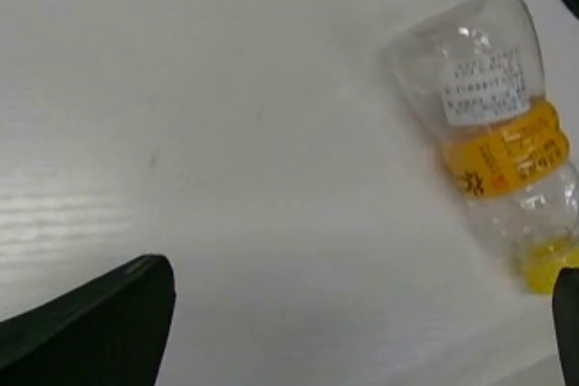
Question: If I slice the image with a vertical cut through the gripper, which piece, right or left, would contain the yellow-labelled bottle located at (504, 145)?
Answer: Right.

Question: Going by the picture, should the yellow-labelled bottle located at (504, 145) be shifted right or left to make it less off-centre?
Answer: Left.

